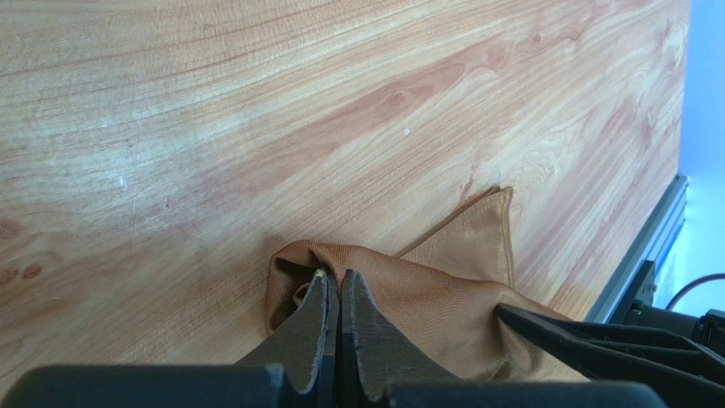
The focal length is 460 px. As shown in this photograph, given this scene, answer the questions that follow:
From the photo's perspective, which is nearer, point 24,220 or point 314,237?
point 24,220

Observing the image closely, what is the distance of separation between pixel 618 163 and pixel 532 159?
0.187 meters

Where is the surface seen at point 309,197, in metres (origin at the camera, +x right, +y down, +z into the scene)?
(-0.019, -0.002, 0.164)

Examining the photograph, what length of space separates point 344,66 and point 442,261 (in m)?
0.109

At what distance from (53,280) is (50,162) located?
0.093ft

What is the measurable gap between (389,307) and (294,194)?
0.067 m

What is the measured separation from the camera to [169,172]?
0.125 meters

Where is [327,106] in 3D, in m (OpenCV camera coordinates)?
(-0.013, -0.034, 0.165)

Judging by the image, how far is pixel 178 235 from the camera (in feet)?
0.423

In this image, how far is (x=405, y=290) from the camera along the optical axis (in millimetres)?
197

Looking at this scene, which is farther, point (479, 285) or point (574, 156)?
point (574, 156)

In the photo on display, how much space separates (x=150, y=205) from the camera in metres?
0.122

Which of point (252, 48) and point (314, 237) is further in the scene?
point (314, 237)

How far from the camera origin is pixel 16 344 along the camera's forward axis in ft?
0.335

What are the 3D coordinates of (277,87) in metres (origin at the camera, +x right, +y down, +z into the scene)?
(-0.027, -0.037, 0.148)

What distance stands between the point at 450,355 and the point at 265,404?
0.682 ft

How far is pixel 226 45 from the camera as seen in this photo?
133 millimetres

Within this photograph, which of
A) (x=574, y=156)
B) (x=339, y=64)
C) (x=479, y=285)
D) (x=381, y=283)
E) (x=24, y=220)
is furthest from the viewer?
(x=574, y=156)

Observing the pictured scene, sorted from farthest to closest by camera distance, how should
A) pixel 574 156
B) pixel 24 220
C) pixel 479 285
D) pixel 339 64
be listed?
pixel 574 156 → pixel 479 285 → pixel 339 64 → pixel 24 220

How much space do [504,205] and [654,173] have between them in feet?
1.247

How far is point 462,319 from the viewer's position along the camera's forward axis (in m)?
0.224

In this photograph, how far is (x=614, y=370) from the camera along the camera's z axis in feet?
0.566

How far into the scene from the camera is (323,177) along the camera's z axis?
0.168m
